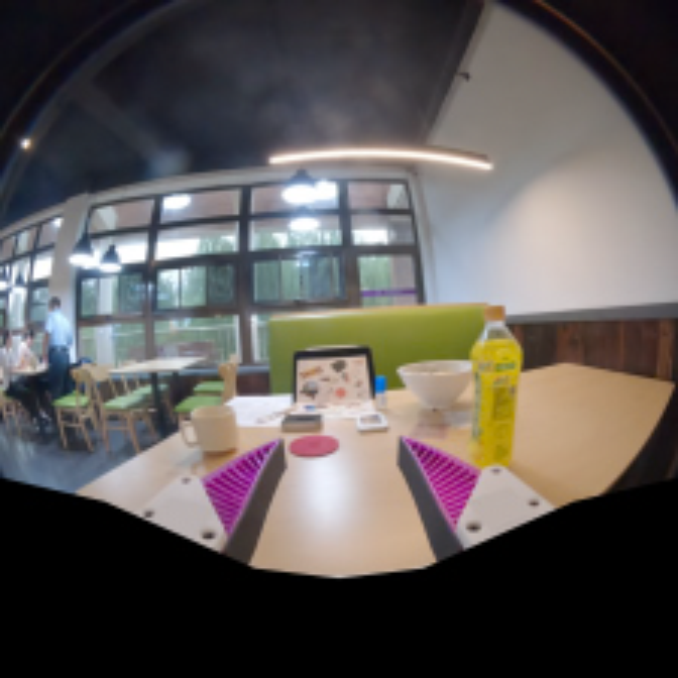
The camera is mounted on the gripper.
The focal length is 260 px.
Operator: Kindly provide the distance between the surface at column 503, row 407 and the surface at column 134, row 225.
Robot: 372.3 cm.
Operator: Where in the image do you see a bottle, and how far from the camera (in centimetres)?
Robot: column 497, row 388, 27.4 cm
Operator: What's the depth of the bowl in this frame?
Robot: 53.0 cm.
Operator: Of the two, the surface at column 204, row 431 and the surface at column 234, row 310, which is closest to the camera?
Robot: The surface at column 204, row 431.
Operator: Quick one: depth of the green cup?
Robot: Not in frame.
